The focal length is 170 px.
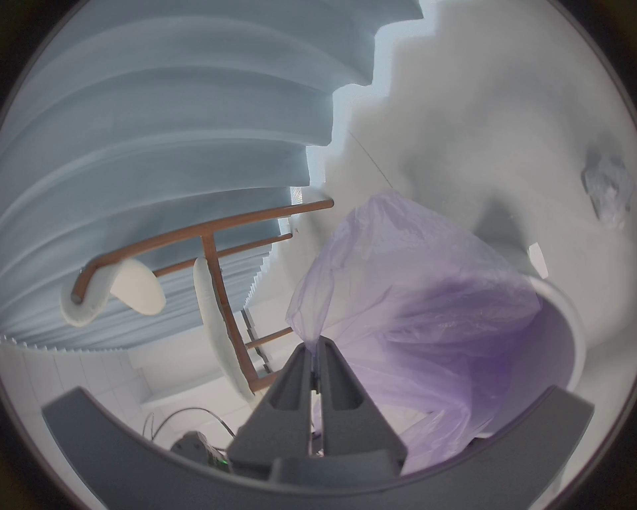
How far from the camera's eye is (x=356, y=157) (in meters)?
0.41

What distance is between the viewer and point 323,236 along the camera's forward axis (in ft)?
2.05

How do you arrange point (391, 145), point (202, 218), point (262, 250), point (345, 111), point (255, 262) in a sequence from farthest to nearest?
1. point (255, 262)
2. point (262, 250)
3. point (202, 218)
4. point (345, 111)
5. point (391, 145)

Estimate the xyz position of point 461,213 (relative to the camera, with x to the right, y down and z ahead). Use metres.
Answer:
(0.272, -0.080, 0.262)

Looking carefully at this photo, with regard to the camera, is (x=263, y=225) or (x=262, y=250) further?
(x=262, y=250)

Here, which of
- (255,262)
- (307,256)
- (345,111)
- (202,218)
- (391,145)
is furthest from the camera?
(255,262)

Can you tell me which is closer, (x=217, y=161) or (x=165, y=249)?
(x=217, y=161)

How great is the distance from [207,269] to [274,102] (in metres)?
0.39

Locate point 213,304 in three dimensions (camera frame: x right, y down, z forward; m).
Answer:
(-0.208, 0.096, 0.303)

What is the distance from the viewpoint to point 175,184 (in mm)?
325

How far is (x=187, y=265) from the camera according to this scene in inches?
21.36

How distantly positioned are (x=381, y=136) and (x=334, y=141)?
16.0 cm

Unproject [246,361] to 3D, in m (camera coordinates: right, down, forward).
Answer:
(-0.175, 0.256, 0.358)

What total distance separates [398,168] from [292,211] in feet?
0.93

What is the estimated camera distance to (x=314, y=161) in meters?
0.54

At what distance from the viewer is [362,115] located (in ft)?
1.15

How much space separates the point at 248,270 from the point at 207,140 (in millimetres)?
1023

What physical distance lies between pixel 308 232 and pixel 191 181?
456mm

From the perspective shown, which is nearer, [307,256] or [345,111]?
[345,111]

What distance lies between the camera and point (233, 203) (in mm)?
535

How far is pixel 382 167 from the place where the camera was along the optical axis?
366 mm

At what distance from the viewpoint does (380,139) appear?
1.125 feet

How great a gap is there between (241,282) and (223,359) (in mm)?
1293
